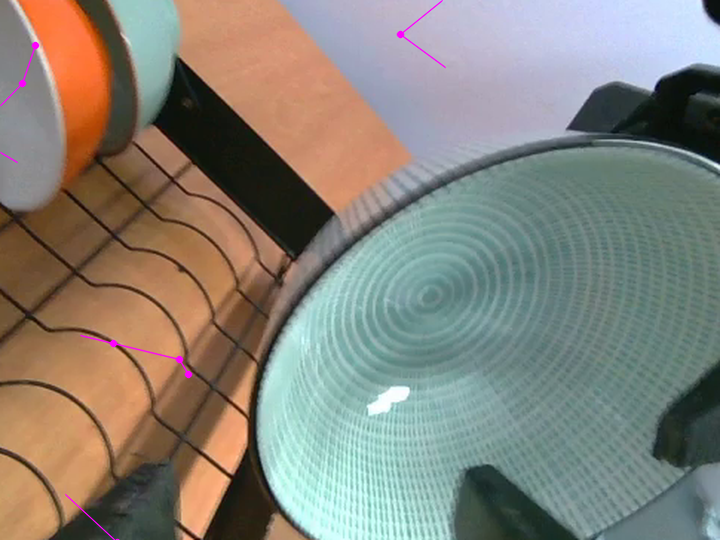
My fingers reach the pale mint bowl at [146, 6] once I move 85 millimetres left, 74 millimetres up and 240 millimetres forward.
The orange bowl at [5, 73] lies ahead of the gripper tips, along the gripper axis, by 181 millimetres.
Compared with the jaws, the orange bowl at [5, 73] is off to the left.
